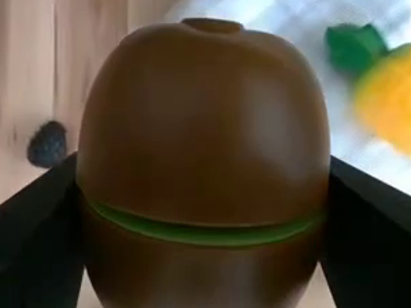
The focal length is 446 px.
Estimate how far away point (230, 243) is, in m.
0.076
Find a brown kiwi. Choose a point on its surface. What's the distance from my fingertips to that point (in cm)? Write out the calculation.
Where the fingertips would meet: pixel (204, 170), depth ≈ 10.9 cm
Brown kiwi: pixel (202, 170), depth ≈ 7.5 cm
Ahead = object depth - fingertip depth = 7.5 - 10.9 = -3.4 cm
Right of the fingertips ≈ -0.4 cm
Down from the fingertips ≈ -0.6 cm
Distance = sqrt(ahead^2 + right^2 + down^2) = sqrt((-3.4)^2 + (-0.4)^2 + (-0.6)^2) = 3.5 cm
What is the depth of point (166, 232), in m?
0.077
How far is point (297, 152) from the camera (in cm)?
7.9
